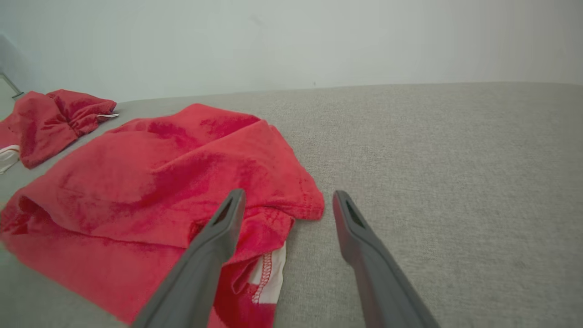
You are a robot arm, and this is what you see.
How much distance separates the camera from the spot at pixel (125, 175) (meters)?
It's about 0.165 meters away.

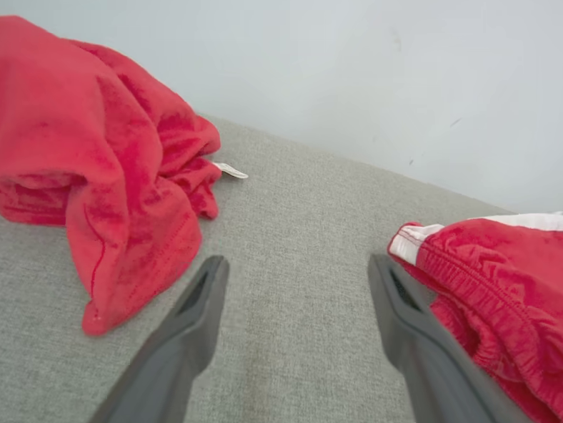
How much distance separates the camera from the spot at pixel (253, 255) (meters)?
It's about 0.212 meters away.

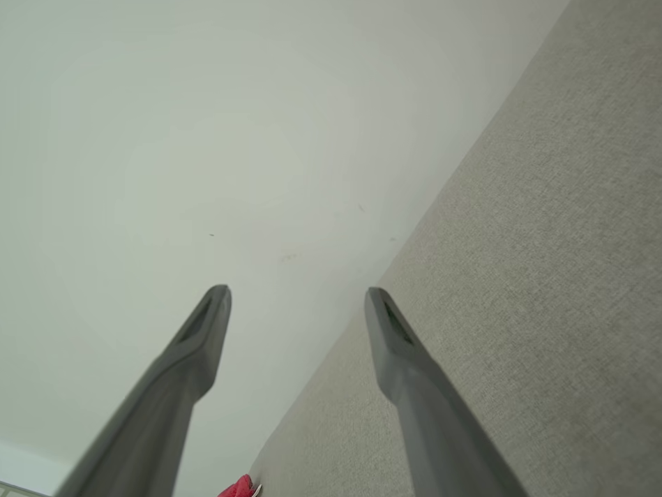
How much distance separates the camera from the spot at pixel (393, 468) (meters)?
It's about 0.247 meters away.

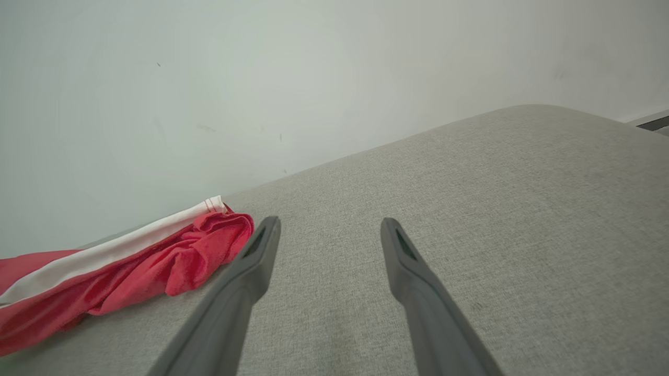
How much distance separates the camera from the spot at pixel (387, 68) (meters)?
It's about 0.577 meters away.

